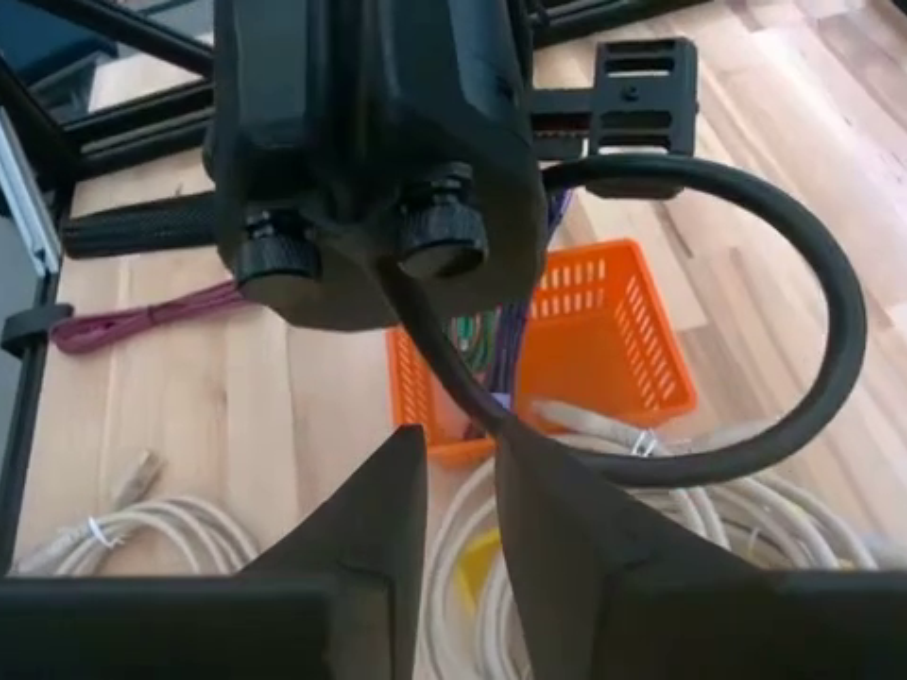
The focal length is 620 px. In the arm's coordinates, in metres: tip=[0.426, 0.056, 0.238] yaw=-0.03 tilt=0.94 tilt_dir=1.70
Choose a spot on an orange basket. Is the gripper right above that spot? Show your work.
Orange basket: pixel (603, 361)
Where the gripper would land: (528, 635)
Error right in the picture ≈ 0.061 m
Error up in the picture ≈ 0.152 m
Picture right, in the arm's axes = (cos(yaw), sin(yaw)) = (cos(-0.03), sin(-0.03)) = (1.000, -0.030)
Picture up, in the arm's axes = (-sin(yaw), cos(yaw)) = (0.030, 1.000)
Move = error right × picture right + error up × picture up = 0.061 × (1.000, -0.030) + 0.152 × (0.030, 1.000) = (0.066, 0.150) m
Target = tip + move = (0.426, 0.056) + (0.066, 0.150) = (0.492, 0.206) m
Distance to move = √(0.066² + 0.150²) = 0.164 m
Lined up (within 0.02 m)? 0.164 ≥ 0.02, so no
